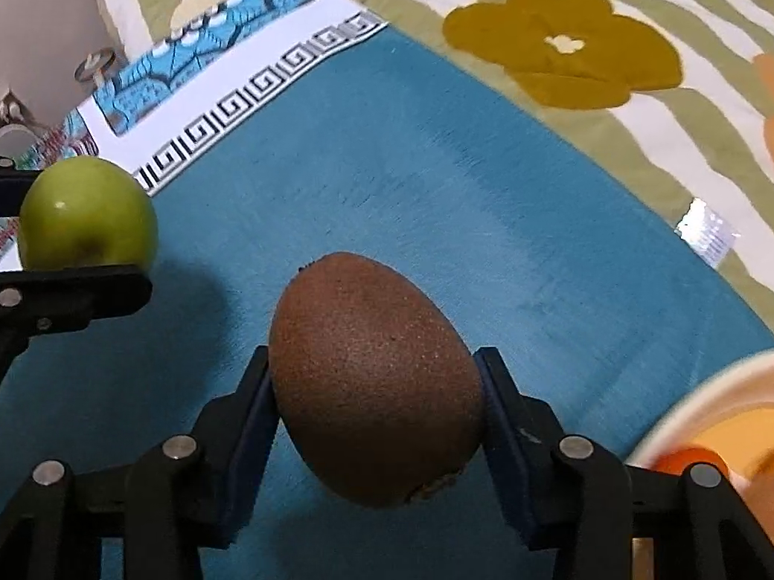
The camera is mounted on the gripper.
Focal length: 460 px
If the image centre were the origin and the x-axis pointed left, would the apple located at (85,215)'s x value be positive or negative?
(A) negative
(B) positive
B
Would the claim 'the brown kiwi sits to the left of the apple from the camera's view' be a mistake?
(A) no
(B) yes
B
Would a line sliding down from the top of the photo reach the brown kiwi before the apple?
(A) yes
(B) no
B
